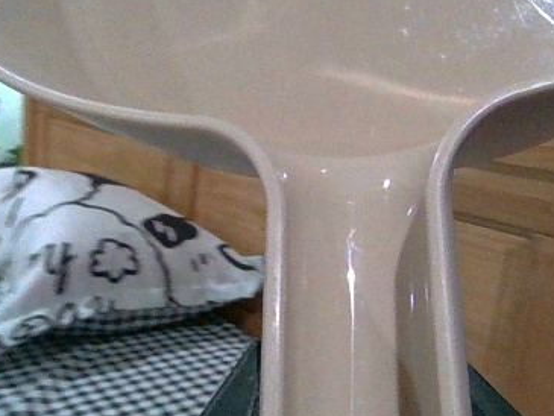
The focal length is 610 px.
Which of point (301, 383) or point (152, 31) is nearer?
point (301, 383)

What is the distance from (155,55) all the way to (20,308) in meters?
0.60

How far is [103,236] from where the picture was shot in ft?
2.60

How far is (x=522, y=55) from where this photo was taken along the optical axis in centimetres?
16.0

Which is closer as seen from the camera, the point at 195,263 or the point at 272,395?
the point at 272,395

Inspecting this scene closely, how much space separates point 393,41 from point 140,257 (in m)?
0.68

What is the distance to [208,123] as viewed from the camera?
3.90 inches

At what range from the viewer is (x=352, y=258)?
0.10 metres

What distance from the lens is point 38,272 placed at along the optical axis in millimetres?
723

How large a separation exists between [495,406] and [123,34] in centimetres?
15.7

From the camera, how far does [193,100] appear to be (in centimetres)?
17.9

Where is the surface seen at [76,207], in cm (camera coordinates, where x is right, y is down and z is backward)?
(-27.0, 0.0, -82.6)

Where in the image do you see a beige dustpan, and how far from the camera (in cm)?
(340, 15), 17.8 cm

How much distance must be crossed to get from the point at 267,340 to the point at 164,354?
0.73 metres

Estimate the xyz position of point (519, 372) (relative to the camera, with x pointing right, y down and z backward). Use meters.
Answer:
(0.264, 0.179, -0.641)

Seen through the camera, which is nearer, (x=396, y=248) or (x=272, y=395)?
(x=272, y=395)

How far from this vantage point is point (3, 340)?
0.69m

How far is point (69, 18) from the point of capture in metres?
0.19
